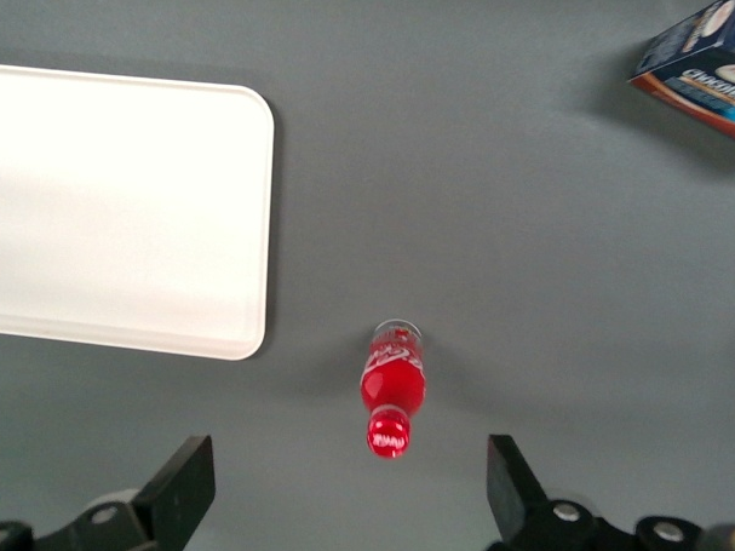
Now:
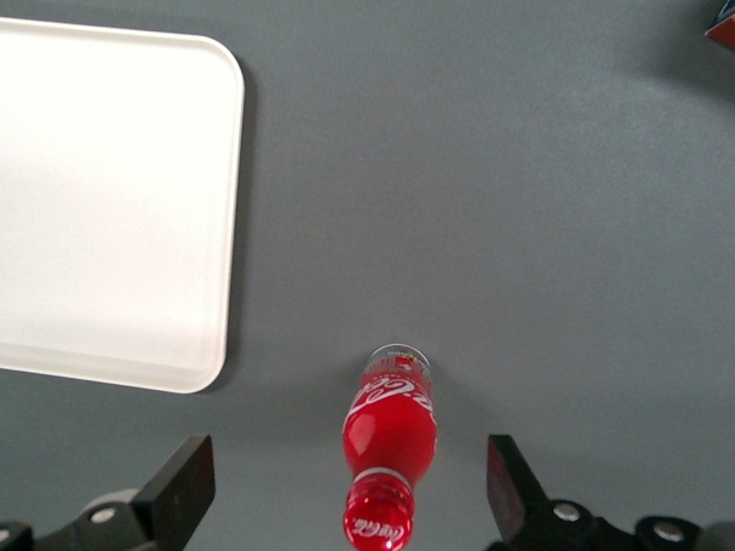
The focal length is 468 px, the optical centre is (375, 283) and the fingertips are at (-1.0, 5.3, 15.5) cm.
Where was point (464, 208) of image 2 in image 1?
[446, 216]
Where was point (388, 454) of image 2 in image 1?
[392, 397]
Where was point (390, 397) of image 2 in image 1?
[393, 361]
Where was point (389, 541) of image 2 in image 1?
[395, 448]
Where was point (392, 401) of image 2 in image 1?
[395, 363]
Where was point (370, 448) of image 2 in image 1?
[380, 394]
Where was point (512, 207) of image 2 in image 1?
[483, 214]
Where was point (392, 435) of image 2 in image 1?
[395, 385]
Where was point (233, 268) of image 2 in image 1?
[269, 263]
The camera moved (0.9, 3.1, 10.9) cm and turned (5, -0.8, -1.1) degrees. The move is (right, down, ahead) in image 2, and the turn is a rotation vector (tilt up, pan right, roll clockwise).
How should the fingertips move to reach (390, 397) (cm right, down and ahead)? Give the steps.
In image 1: (393, 361)
Lens distortion: small
With the camera's turn undone = (393, 361) rotated by (-5, 0.8, 1.1) degrees = (398, 404)
Disparity in x = 398 - 390 = 8 px, too small to triangulate
Depth by eye ~ 25.6 cm
Right of the camera = (x - centre x) * depth / focal length = (390 - 375) * 25.6 / 468 = 0.8 cm
Down from the camera = (y - centre y) * depth / focal length = (397 - 283) * 25.6 / 468 = 6.2 cm
Offset = (right, down, depth) - fingertips = (0.8, 6.2, 25.6) - (-1.0, 5.3, 15.5) = (1.8, 0.9, 10.1) cm
Would closing now pinch that exact spot? no
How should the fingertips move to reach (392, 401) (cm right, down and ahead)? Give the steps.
In image 1: (395, 363)
Lens distortion: small
With the camera's turn undone = (395, 363) rotated by (-5, 0.8, 1.1) degrees = (400, 406)
Disparity in x = 400 - 392 = 8 px, too small to triangulate
Depth by eye ~ 25.2 cm
Right of the camera = (x - centre x) * depth / focal length = (392 - 375) * 25.2 / 468 = 0.9 cm
Down from the camera = (y - centre y) * depth / focal length = (401 - 283) * 25.2 / 468 = 6.4 cm
Offset = (right, down, depth) - fingertips = (0.9, 6.4, 25.2) - (-1.0, 5.3, 15.5) = (1.9, 1.1, 9.7) cm
Would closing now pinch that exact spot? no
